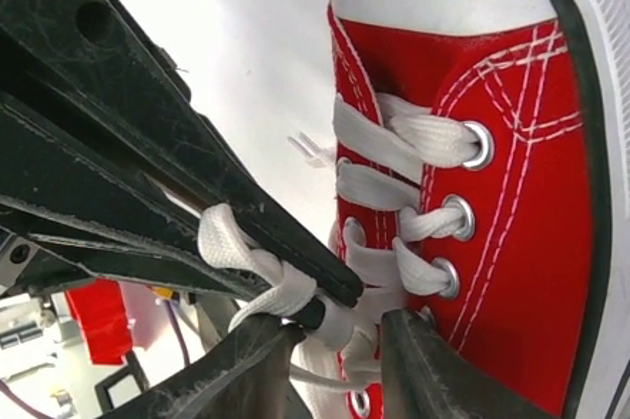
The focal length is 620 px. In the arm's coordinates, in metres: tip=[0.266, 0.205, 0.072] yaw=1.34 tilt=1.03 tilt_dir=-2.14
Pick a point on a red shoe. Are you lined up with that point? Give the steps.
Red shoe: at (523, 114)
Spot straight below the gripper: (523, 238)
Error right in the picture ≈ 0.025 m
Error up in the picture ≈ 0.055 m
Picture right, in the arm's axes = (cos(yaw), sin(yaw)) = (cos(1.34), sin(1.34)) = (0.229, 0.973)
Picture up, in the arm's axes = (-sin(yaw), cos(yaw)) = (-0.973, 0.229)
Move = error right · picture right + error up · picture up = 0.025 · (0.229, 0.973) + 0.055 · (-0.973, 0.229) = (-0.048, 0.037) m
Goal = tip + move = (0.266, 0.205) + (-0.048, 0.037) = (0.218, 0.242) m
Distance to move = √((-0.048)² + 0.037²) = 0.061 m
Lined up (within 0.02 m)? 0.061 ≥ 0.02, so no
